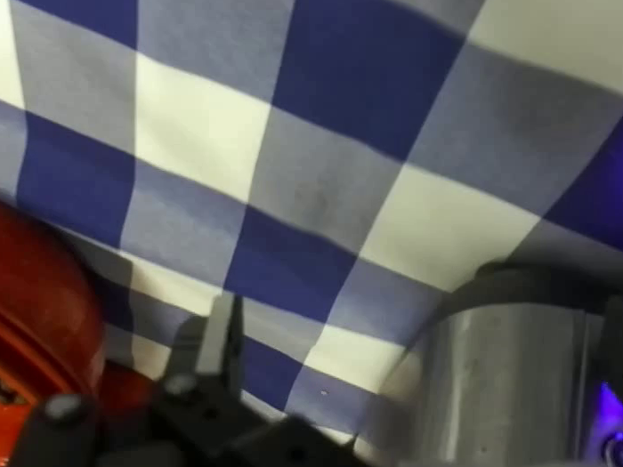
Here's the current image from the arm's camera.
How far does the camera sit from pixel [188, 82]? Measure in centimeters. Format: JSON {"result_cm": 18.6}
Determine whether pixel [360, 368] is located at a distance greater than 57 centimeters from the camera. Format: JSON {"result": false}
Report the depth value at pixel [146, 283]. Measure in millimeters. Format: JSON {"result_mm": 272}
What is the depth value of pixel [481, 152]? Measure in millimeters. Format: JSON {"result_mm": 171}
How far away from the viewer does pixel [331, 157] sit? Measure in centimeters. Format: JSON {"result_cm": 18.9}
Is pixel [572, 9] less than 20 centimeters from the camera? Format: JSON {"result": true}
